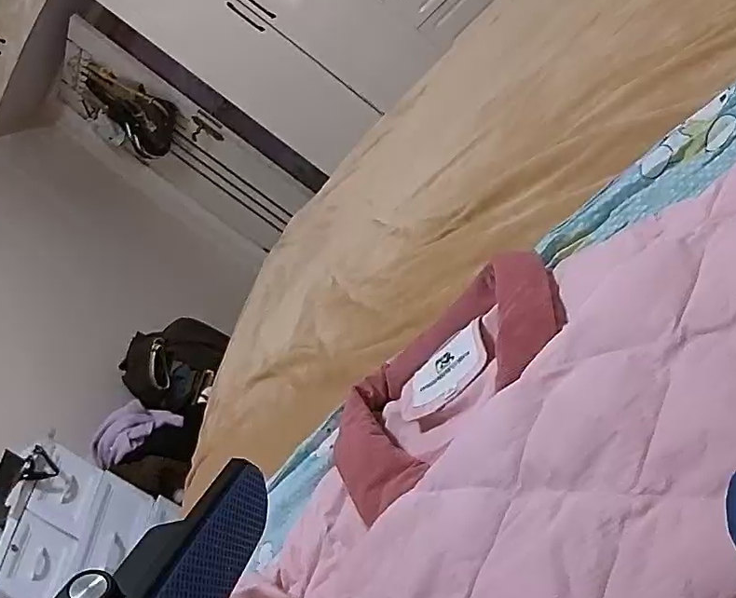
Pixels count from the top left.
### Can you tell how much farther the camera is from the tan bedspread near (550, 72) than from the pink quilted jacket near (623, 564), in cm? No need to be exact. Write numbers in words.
fifty-five centimetres

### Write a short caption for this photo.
Quilted jacket on a bed

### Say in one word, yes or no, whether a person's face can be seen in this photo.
No

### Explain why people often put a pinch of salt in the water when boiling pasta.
Salt seasons the pasta as it cooks, so it tastes less bland.

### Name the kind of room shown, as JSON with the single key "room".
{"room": "bedroom"}

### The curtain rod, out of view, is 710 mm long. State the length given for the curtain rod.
710 mm

